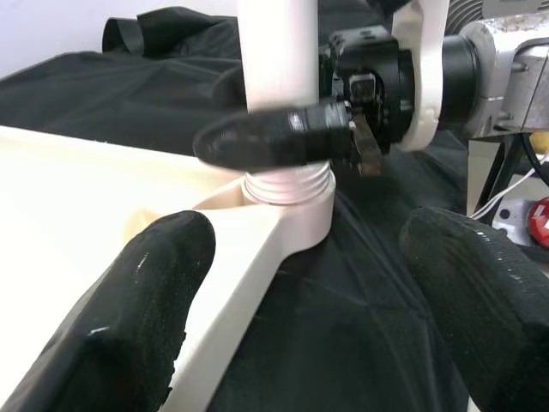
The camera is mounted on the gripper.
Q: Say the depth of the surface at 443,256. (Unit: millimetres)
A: 79 mm
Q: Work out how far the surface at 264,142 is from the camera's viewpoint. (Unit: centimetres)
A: 14.2 cm
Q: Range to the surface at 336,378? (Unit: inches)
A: 6.5 in
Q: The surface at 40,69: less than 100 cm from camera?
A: Yes
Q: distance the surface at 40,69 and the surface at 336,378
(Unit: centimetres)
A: 56.2 cm
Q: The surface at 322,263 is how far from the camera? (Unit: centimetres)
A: 21.4 cm
